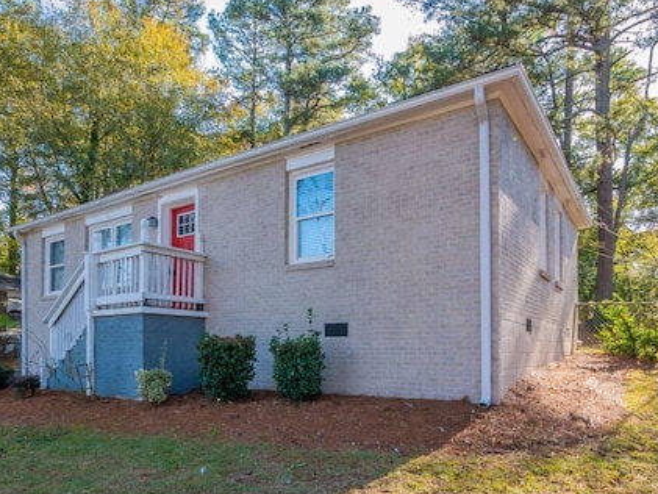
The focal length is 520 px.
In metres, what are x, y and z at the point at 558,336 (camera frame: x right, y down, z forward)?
(5.08, 1.99, 11.72)

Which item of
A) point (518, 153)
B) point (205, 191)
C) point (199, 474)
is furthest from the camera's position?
point (205, 191)

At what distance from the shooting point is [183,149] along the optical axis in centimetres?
2031

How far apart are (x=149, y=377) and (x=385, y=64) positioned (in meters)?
14.9

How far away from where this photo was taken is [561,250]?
1270 cm

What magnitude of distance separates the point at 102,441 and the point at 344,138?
5.31 meters

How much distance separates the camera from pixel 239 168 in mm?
9226

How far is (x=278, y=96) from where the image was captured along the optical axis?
23596 mm

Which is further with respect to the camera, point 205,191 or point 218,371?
point 205,191

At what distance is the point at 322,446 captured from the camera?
5.48 metres

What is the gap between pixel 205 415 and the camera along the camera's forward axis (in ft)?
22.9

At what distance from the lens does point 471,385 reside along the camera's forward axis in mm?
6507

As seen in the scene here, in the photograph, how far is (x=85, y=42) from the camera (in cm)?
1972

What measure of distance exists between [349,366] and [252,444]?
2.18 m

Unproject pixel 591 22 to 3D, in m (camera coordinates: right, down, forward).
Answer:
(7.35, -6.30, 14.80)

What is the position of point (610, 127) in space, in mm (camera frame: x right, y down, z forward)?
(9193, -3928, 17328)

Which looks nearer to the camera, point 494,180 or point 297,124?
point 494,180

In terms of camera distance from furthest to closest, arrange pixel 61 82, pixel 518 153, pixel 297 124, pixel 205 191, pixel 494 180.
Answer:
pixel 297 124 > pixel 61 82 > pixel 205 191 > pixel 518 153 > pixel 494 180

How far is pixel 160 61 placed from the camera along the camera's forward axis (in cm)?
2146

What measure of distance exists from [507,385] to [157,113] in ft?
57.3

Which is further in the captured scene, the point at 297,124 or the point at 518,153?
the point at 297,124

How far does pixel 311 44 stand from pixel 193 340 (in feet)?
57.5

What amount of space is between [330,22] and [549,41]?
31.8 feet
